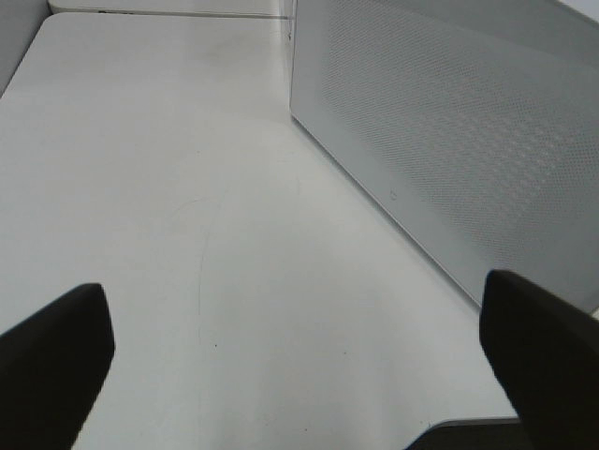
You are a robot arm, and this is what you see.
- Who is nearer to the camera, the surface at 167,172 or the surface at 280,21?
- the surface at 167,172
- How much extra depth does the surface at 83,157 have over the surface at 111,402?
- 0.164 meters
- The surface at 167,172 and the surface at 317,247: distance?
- 0.183 meters
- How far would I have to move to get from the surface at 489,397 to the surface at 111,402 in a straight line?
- 0.280 meters
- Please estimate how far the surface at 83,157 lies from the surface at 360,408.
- 0.378 meters
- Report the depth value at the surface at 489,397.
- 0.353 meters
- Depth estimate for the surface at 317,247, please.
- 0.438 meters
